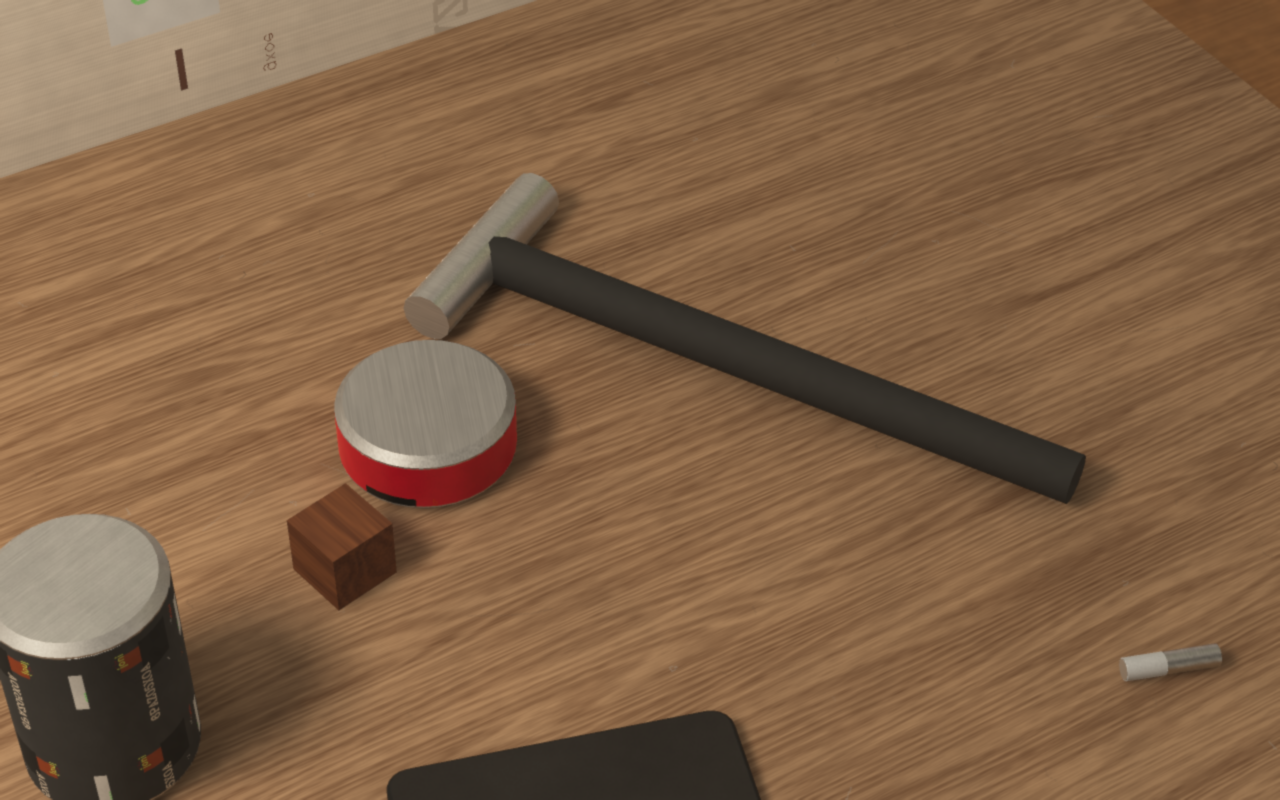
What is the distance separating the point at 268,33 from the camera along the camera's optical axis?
127.3 centimetres

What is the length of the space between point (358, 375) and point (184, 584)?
0.13m

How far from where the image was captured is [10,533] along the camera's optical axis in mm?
1059

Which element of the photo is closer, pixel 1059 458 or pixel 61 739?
pixel 61 739

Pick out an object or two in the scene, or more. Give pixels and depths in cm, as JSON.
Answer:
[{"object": "battery", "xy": [1170, 662], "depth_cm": 100.5}, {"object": "hammer", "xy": [720, 345], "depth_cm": 112.4}]

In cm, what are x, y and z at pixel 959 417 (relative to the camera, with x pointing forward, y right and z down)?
(108.7, 15.1, 0.8)

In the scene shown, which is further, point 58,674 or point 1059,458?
point 1059,458

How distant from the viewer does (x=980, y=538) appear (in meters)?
1.07

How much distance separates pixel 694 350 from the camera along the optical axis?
113.1 centimetres

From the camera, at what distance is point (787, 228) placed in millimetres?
1220

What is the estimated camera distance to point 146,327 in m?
1.16

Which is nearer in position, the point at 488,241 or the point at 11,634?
the point at 11,634

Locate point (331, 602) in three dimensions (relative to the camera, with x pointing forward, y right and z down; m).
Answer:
(1.032, -0.139, 0.091)

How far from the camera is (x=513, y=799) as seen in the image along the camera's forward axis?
3.117ft

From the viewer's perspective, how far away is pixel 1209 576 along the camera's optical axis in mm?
1053

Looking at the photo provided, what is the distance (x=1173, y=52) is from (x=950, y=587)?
0.44 metres

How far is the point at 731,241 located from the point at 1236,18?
1.65m

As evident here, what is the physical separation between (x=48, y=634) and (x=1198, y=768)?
479mm
